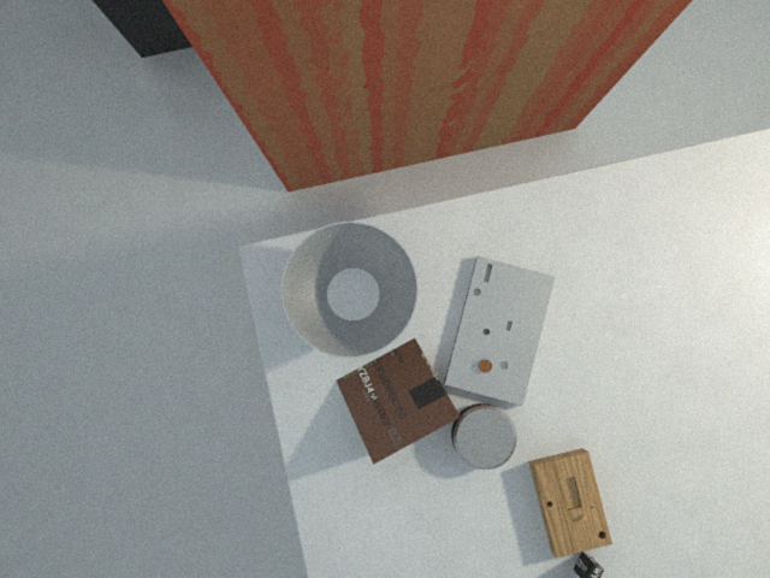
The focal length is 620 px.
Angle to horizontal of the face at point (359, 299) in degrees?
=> roughly 0°
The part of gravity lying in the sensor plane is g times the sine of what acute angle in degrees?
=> roughly 5°
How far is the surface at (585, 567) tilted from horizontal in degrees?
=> roughly 89°
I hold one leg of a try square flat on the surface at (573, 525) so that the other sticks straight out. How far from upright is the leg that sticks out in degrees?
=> roughly 0°
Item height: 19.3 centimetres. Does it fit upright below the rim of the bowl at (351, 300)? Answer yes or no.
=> no
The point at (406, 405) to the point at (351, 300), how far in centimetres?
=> roughly 16.4 centimetres
